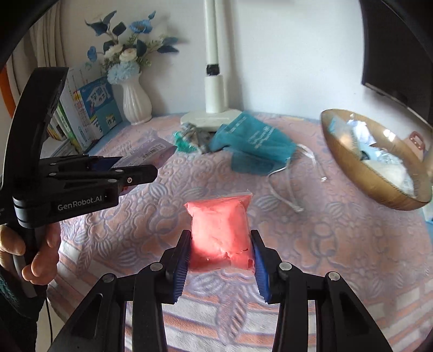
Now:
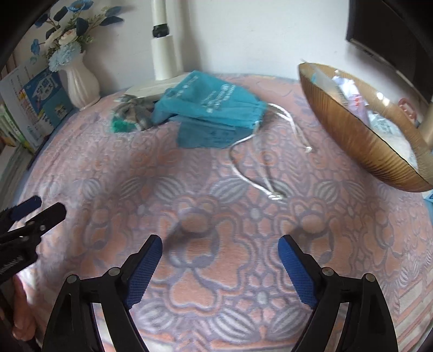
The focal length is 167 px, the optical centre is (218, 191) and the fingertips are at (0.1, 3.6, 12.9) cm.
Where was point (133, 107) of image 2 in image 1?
[195, 134]
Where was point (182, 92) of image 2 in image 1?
[235, 129]
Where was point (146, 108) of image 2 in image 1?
[204, 136]
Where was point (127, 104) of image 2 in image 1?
[191, 131]
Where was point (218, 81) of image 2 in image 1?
[260, 123]
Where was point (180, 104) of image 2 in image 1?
[233, 138]
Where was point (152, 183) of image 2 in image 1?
[212, 193]
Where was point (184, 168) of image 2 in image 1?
[237, 185]
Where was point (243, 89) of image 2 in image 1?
[279, 131]
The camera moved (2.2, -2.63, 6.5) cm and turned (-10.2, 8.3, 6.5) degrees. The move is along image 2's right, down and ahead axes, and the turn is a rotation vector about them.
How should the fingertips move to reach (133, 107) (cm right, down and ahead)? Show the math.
In image 1: (195, 134)
Lens distortion: too large to triangulate
Depth by eye ≈ 17.8 cm
Right of the camera ≈ -11.1 cm
Down from the camera ≈ -11.0 cm
From the fingertips = (right, down, depth) − fingertips = (-11.1, -11.0, 17.8) − (0.1, 3.6, 12.9) = (-11.2, -14.6, 4.9) cm
If I closed now, would that point be between the fingertips? no
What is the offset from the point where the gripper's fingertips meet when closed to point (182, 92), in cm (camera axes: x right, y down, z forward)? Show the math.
In image 1: (235, 129)
Lens distortion: too large to triangulate
Depth by eye ≈ 18.3 cm
Right of the camera ≈ -4.5 cm
Down from the camera ≈ -12.6 cm
From the fingertips = (right, down, depth) − fingertips = (-4.5, -12.6, 18.3) − (0.1, 3.6, 12.9) = (-4.6, -16.2, 5.4) cm
If I closed now, would that point be between the fingertips? no
